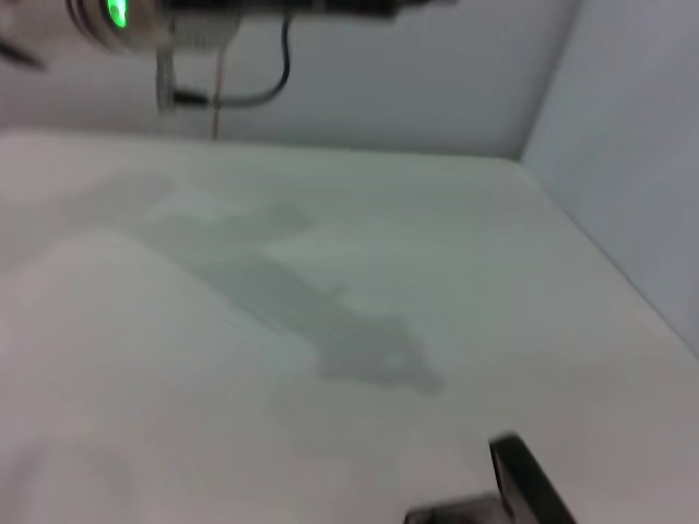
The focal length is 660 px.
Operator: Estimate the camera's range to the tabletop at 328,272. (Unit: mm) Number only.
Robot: 594
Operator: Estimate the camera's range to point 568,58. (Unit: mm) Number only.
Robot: 781
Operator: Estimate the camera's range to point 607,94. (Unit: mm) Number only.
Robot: 718
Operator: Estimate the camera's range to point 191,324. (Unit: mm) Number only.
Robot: 498
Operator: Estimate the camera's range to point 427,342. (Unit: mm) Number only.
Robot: 546
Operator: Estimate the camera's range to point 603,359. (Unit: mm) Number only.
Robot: 587
